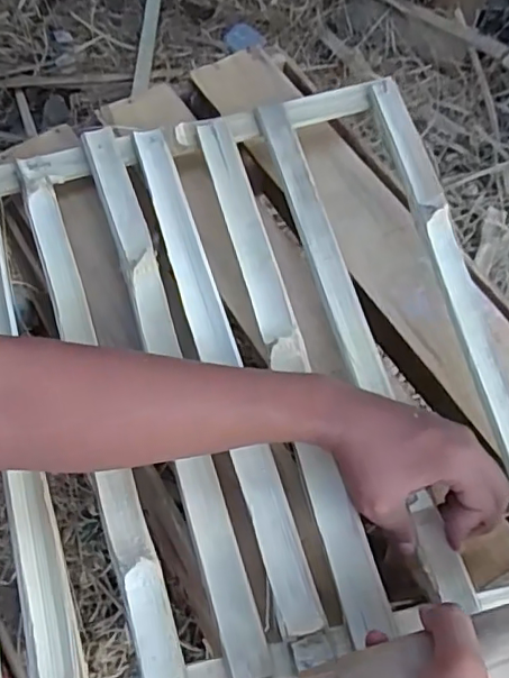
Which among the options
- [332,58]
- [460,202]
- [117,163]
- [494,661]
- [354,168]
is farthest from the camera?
[332,58]

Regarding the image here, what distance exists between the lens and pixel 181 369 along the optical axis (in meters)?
0.443

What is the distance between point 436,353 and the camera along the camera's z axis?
0.580 meters

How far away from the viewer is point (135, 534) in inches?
18.07

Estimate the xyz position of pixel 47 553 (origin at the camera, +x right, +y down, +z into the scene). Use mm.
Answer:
(-148, 154, 438)

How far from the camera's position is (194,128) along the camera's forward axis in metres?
0.637

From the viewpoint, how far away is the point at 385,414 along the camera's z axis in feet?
1.506

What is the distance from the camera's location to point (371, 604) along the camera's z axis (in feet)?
1.464

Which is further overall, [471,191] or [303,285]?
[471,191]

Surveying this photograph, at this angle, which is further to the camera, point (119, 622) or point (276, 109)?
point (119, 622)

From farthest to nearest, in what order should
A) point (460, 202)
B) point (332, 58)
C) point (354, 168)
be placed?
point (332, 58) > point (460, 202) > point (354, 168)

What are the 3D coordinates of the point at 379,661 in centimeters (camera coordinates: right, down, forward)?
(7.5, 19.6, 39.0)

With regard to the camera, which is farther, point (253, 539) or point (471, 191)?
point (471, 191)

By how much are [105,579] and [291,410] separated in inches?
17.21

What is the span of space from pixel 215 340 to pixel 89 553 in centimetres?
37.0

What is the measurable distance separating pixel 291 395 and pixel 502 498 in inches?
6.48

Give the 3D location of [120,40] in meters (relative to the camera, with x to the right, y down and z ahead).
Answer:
(-0.248, -0.545, 1.180)

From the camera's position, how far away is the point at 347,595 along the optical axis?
450mm

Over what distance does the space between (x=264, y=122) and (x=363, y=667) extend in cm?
48.0

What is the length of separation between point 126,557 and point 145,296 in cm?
22.2

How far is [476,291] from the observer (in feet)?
1.969

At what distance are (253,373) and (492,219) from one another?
743mm

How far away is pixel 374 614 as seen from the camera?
44.3 cm
